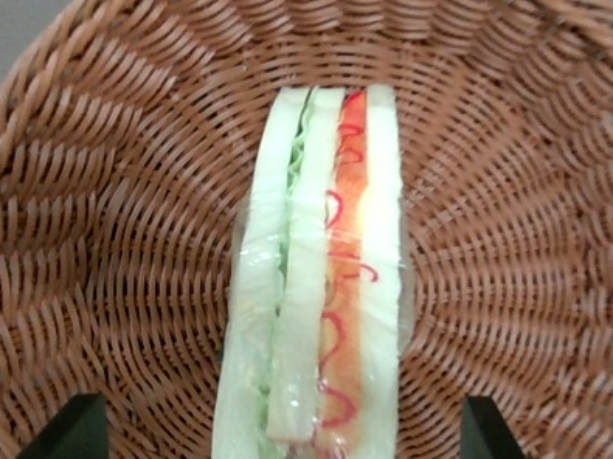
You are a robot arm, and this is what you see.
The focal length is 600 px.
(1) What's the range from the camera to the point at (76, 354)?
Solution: 25.8 cm.
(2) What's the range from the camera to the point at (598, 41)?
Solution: 20.4 cm.
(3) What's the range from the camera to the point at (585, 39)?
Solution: 20.9 cm.
